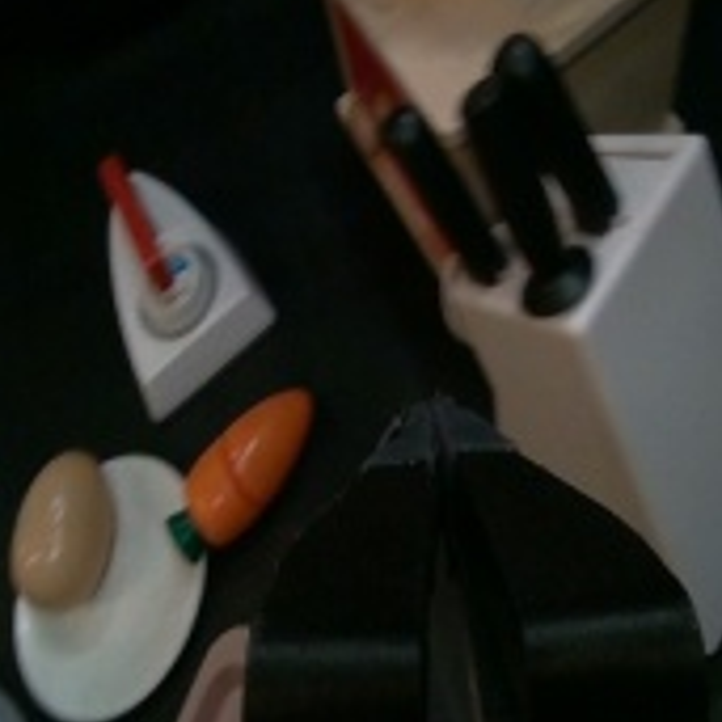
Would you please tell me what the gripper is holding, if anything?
The gripper does not appear to be holding anything, as its fingertips are closed together with no object visible between them.
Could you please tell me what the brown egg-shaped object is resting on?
The brown egg-shaped object is resting on a white round plate.
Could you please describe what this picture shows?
A black gripper reaches over a dark surface with a white block holding black-handled utensils, a toy carrot, a brown egg-shaped object on a white plate, and a white pointed object with a red stick on it.
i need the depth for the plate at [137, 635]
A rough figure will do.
31 centimeters
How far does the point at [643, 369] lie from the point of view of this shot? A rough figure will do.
20 centimeters
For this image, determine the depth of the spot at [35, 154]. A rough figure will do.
46 centimeters
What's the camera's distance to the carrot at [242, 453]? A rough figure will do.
30 centimeters
